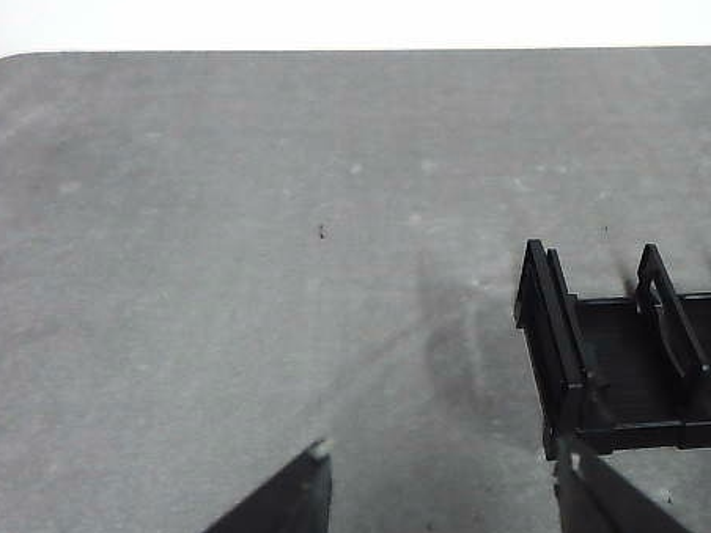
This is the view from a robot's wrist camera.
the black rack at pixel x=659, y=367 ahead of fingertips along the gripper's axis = 33.6 centimetres
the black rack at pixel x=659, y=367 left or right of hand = Right
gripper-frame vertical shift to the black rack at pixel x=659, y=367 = 15.0 centimetres down
